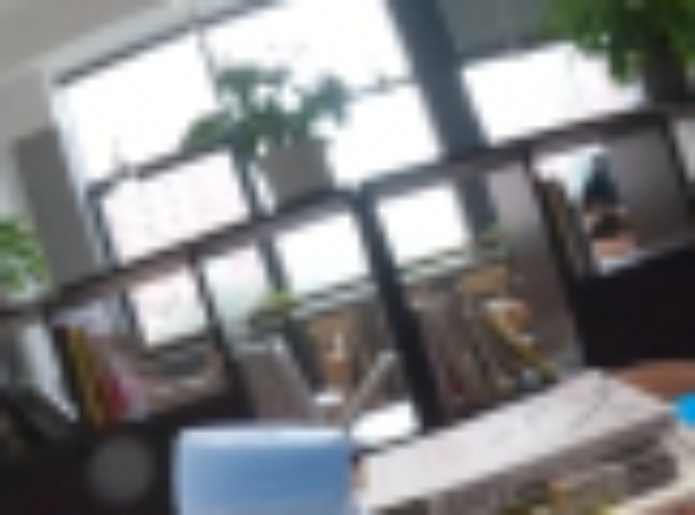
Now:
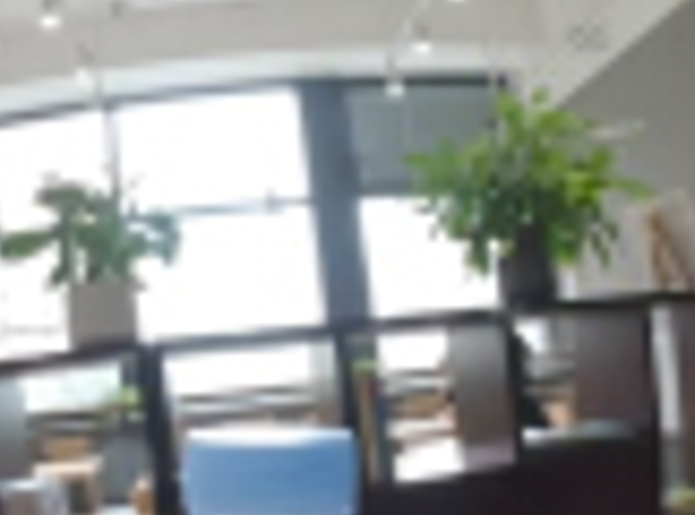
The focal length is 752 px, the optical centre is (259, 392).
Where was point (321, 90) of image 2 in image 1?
out of view
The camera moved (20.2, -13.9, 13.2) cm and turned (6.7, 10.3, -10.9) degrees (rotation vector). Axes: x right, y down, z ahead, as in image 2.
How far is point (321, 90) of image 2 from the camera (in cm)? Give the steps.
In image 1: out of view, so can't triangulate
Depth ≈ 593.7 cm
